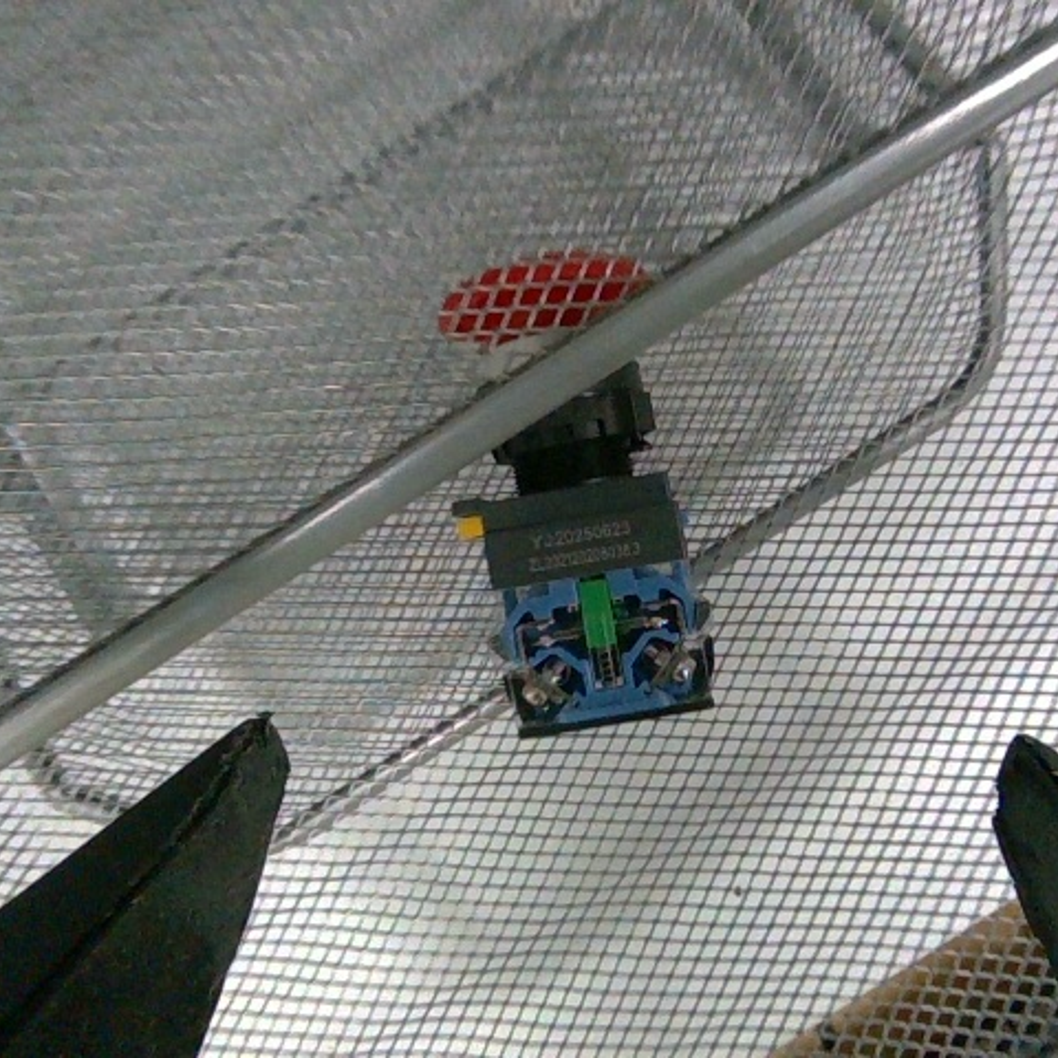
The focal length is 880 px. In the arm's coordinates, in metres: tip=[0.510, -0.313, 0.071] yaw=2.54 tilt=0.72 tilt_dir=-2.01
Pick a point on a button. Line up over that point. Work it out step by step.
Button: pixel (583, 552)
Going straight down, the gripper lands at: (633, 721)
Gap right in the picture ≈ -0.008 m
Gap up in the picture ≈ 0.027 m
Picture right, in the arm's axes = (cos(yaw), sin(yaw)) = (cos(2.54), sin(2.54)) = (-0.824, 0.566)
Picture up, in the arm's axes = (-sin(yaw), cos(yaw)) = (-0.566, -0.824)
Move = gap right * picture right + gap up * picture up = -0.008 * (-0.824, 0.566) + 0.027 * (-0.566, -0.824) = (-0.009, -0.027) m
Target = tip + move = (0.510, -0.313) + (-0.009, -0.027) = (0.501, -0.340) m
Length of the move = sqrt((-0.009)^2 + (-0.027)^2) = 0.028 m
Lined up to begin with (within 0.02 m)? 0.028 >= 0.02, so no
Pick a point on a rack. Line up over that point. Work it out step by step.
Rack: pixel (503, 426)
Going straight down, the gripper lands at: (633, 721)
Gap right in the picture ≈ -0.015 m
Gap up in the picture ≈ 0.038 m
Picture right, in the arm's axes = (cos(yaw), sin(yaw)) = (cos(2.54), sin(2.54)) = (-0.824, 0.566)
Picture up, in the arm's axes = (-sin(yaw), cos(yaw)) = (-0.566, -0.824)
Move = gap right * picture right + gap up * picture up = -0.015 * (-0.824, 0.566) + 0.038 * (-0.566, -0.824) = (-0.009, -0.040) m
Target = tip + move = (0.510, -0.313) + (-0.009, -0.040) = (0.501, -0.353) m
Length of the move = sqrt((-0.009)^2 + (-0.040)^2) = 0.041 m
Lined up to begin with (within 0.02 m)? 0.041 >= 0.02, so no
